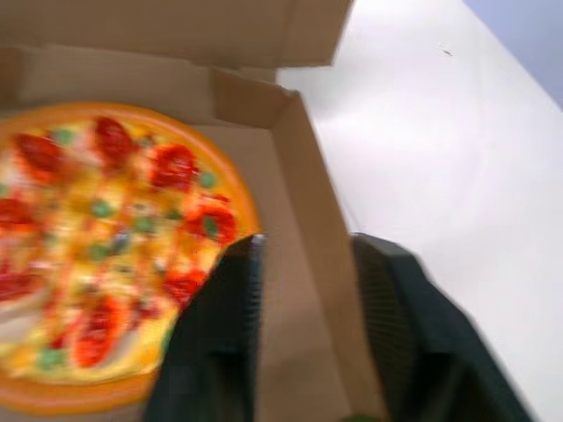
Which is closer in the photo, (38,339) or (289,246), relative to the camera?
(38,339)

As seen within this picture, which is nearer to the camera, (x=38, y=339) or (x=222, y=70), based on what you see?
(x=38, y=339)

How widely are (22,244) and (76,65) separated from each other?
11.4 cm

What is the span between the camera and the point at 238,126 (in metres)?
0.258

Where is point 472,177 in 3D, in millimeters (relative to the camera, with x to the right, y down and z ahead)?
(171, -32, 309)

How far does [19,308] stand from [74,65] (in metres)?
0.144

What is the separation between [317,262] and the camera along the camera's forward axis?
21.5 cm

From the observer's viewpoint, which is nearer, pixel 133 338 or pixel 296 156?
pixel 133 338

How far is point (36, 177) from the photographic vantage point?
0.603 ft

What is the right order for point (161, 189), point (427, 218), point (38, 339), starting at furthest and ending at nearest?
point (427, 218) → point (161, 189) → point (38, 339)

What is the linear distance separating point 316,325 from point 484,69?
39.4 cm

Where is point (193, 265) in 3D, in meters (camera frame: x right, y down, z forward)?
(-0.049, 0.029, 0.191)

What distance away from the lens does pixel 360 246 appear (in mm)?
94

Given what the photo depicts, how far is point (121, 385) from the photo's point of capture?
15.5 cm

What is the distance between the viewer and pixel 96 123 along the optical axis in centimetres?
20.6

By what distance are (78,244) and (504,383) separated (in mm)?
187

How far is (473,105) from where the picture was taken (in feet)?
1.206

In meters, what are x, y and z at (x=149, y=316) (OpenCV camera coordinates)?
(-0.066, 0.051, 0.172)

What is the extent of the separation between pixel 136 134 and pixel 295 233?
11.7cm

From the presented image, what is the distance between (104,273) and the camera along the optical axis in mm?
175

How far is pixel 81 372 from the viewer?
0.153 metres

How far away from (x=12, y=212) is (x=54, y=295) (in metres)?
0.049

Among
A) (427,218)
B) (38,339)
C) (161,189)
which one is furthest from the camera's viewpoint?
(427,218)
